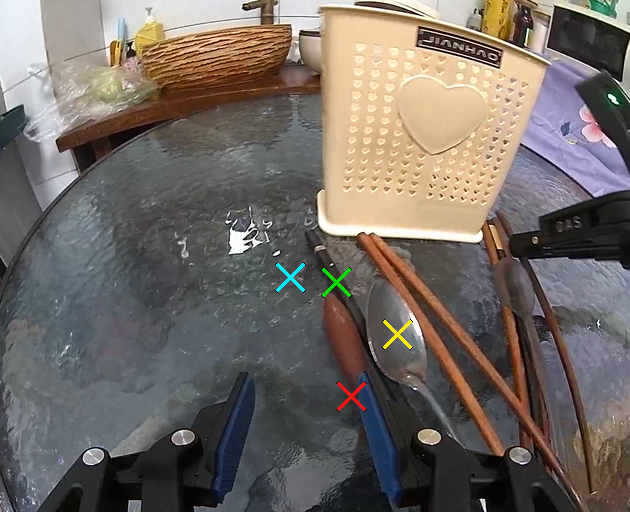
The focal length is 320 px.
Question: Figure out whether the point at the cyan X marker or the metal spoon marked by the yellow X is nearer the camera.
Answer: metal spoon marked by the yellow X

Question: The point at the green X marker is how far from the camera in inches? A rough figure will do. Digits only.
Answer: 7

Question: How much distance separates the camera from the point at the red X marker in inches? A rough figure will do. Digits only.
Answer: 6

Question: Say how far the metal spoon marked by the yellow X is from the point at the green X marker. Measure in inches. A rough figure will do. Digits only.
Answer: 2

